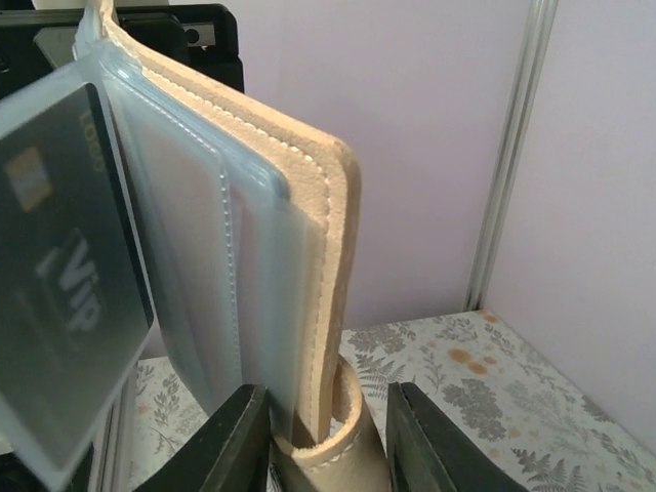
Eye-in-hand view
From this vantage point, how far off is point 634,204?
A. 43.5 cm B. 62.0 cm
B
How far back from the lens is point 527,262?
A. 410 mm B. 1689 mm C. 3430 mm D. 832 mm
D
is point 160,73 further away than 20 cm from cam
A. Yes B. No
B
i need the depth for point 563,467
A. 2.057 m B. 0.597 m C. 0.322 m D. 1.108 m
B
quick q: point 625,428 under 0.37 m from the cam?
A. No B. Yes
A
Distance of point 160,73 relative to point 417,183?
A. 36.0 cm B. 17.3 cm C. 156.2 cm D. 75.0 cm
D
